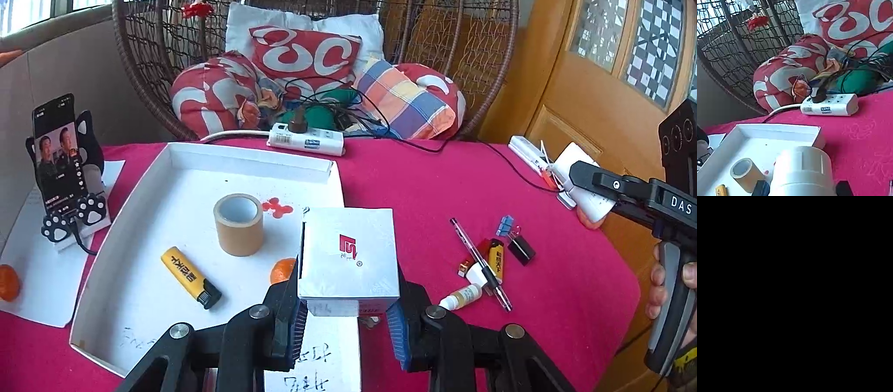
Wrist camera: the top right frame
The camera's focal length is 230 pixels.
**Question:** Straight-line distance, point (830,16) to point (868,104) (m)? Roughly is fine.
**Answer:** 0.51

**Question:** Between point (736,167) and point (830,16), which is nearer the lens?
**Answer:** point (736,167)

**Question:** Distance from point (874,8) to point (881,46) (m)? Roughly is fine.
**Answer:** 0.16

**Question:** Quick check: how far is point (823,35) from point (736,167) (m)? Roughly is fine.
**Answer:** 0.64

